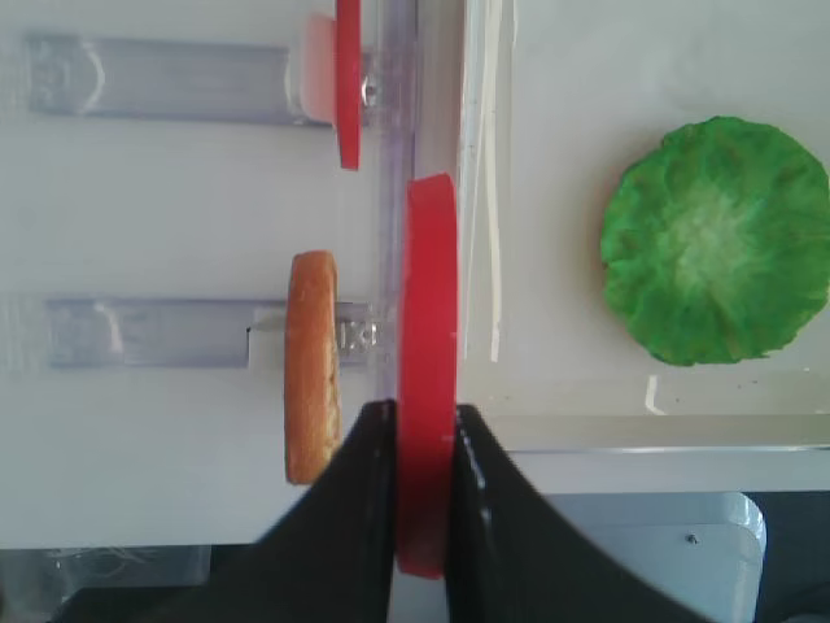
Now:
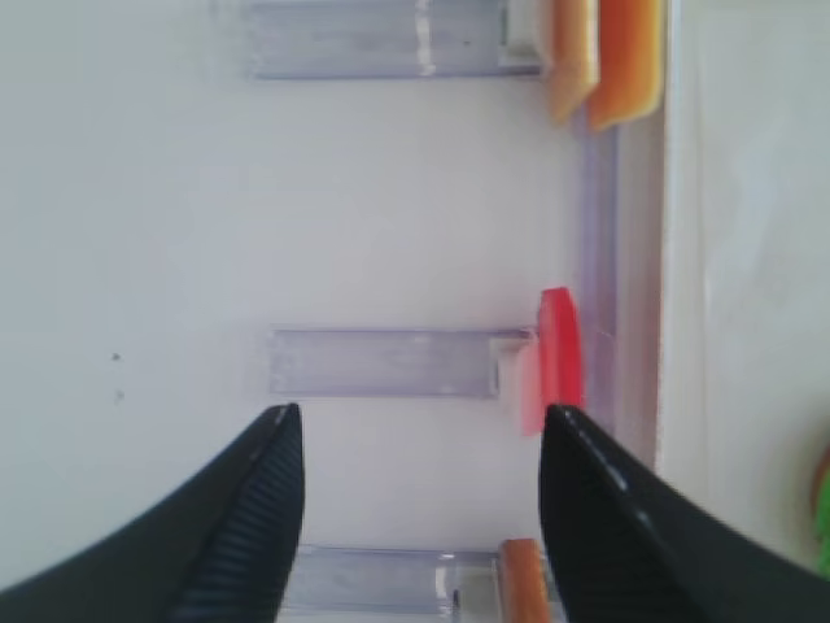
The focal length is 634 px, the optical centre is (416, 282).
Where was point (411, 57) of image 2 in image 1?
out of view
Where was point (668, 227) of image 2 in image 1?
out of view
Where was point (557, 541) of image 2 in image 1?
on the gripper
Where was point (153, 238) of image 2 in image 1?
out of view
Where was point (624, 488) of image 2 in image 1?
on the gripper
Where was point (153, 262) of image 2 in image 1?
out of view
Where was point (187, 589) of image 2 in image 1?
on the gripper
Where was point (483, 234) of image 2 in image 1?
out of view
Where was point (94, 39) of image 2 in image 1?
out of view
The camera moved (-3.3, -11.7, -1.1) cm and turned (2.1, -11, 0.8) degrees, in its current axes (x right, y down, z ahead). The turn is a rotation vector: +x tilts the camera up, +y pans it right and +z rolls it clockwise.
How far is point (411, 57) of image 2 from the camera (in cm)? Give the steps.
Same point in image 1: out of view, so can't triangulate
Estimated depth ≈ 29.6 cm
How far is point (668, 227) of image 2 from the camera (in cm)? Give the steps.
Same point in image 1: out of view, so can't triangulate
Estimated depth ≈ 29.5 cm
